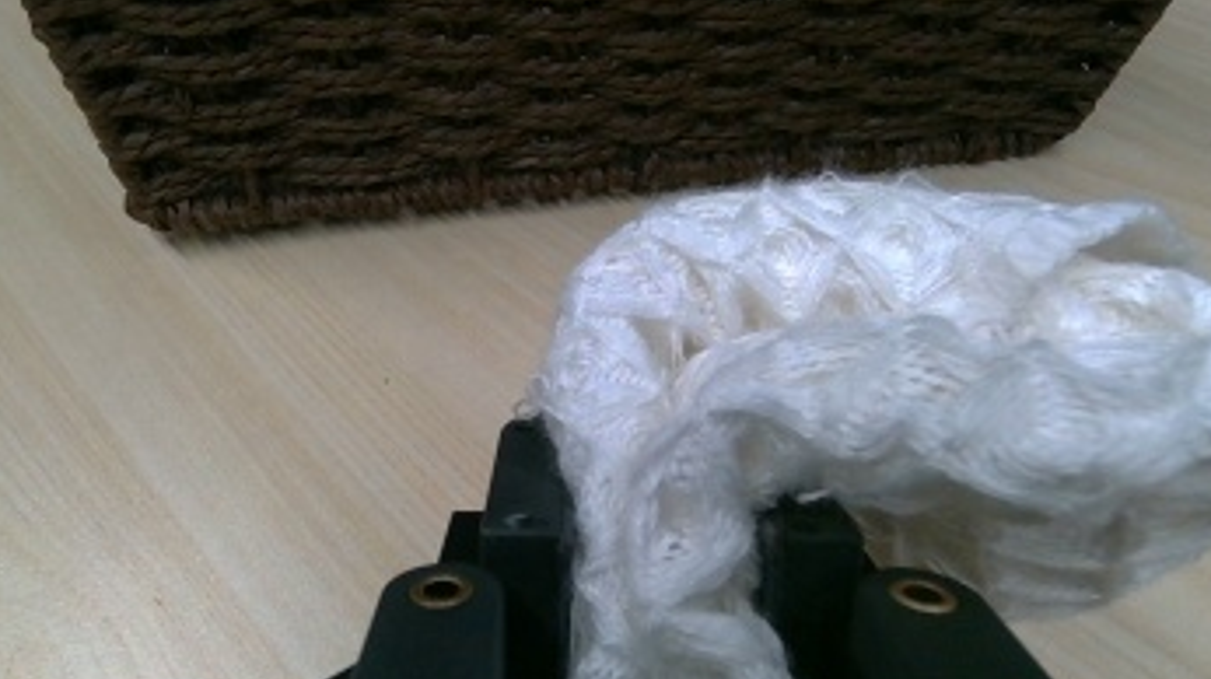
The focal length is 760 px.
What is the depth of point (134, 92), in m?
0.163
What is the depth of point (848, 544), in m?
0.074
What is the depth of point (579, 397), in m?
0.089
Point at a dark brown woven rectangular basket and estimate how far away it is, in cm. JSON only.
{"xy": [288, 106], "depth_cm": 17.4}
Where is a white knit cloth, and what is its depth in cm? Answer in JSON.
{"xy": [957, 358], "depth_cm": 7.6}
